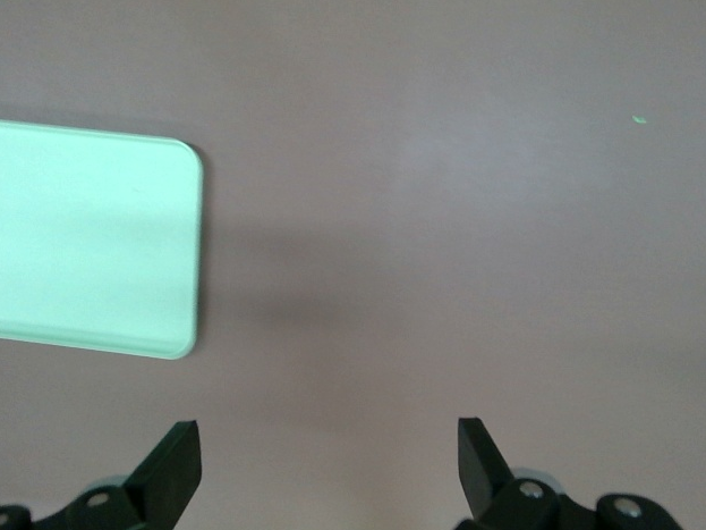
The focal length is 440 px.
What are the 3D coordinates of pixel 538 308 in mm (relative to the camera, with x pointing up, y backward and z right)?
(-50, -510, 218)

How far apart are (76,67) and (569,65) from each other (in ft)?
1.79

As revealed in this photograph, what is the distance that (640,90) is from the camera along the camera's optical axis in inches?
18.03

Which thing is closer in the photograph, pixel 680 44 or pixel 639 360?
pixel 680 44

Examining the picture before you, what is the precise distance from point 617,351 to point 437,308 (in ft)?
0.72

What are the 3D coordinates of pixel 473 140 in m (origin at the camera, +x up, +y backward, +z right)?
(0.137, -0.480, 0.132)

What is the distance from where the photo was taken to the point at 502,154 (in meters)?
0.48

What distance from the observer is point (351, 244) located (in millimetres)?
512

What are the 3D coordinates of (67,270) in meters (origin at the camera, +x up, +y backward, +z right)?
(-0.007, -0.543, -0.353)

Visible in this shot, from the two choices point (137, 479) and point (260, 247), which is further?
point (260, 247)

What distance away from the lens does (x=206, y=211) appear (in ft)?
1.70

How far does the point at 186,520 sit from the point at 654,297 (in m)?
0.67

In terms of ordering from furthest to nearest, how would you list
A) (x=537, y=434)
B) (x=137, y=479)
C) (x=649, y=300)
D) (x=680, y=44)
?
1. (x=537, y=434)
2. (x=649, y=300)
3. (x=680, y=44)
4. (x=137, y=479)

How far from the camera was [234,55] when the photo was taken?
483mm

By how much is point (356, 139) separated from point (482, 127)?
138 millimetres

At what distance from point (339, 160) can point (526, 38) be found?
0.23 meters

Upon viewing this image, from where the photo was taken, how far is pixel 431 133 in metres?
0.48

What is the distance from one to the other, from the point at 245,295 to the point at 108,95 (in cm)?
27.6

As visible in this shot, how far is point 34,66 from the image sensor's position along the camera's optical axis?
1.646ft

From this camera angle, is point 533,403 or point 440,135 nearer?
point 440,135

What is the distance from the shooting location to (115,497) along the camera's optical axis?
10.4cm

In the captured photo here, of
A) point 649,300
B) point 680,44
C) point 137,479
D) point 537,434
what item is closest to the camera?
point 137,479

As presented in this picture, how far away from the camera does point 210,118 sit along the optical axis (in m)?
0.50
